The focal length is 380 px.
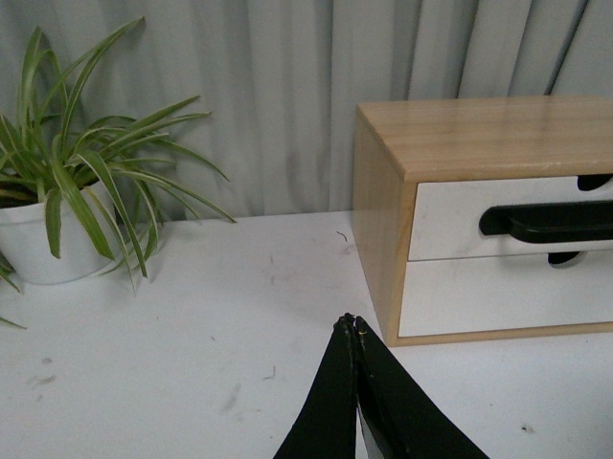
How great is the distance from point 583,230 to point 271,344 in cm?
32.2

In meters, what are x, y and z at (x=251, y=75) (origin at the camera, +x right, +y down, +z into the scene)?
(-0.080, -0.234, 0.556)

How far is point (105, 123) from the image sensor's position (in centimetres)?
57.6

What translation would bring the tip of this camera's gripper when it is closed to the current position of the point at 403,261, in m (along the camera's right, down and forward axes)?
(0.082, 0.004, 0.256)

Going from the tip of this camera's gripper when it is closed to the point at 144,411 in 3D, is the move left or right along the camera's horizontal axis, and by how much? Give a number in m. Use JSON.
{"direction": "left", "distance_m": 0.165}

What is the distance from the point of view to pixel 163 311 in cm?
48.5

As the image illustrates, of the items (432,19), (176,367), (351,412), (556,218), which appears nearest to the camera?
(351,412)

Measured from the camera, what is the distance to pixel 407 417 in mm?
65

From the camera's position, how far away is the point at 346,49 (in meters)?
0.532

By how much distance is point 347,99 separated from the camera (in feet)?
1.880

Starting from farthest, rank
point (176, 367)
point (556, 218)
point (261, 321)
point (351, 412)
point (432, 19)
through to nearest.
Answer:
point (432, 19) → point (261, 321) → point (176, 367) → point (556, 218) → point (351, 412)

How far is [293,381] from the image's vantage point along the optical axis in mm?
390

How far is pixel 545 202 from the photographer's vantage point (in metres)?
0.332

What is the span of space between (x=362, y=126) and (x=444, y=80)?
19.1 cm

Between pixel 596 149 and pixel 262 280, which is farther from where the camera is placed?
pixel 262 280

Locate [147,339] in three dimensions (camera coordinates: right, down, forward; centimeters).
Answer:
(-18.6, 12.3, 44.4)

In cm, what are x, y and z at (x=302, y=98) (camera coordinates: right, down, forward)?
(-0.6, -20.7, 58.1)

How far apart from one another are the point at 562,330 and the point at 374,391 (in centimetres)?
44.8

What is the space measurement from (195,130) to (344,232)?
0.287 meters

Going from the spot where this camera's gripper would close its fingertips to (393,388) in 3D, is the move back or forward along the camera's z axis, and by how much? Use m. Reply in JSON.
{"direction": "back", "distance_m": 0.030}

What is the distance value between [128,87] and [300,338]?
0.439 meters

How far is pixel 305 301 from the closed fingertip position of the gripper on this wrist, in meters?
0.399

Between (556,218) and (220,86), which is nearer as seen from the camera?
(556,218)

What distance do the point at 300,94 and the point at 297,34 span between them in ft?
0.267

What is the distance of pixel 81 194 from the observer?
483mm

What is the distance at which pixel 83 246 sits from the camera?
520 millimetres
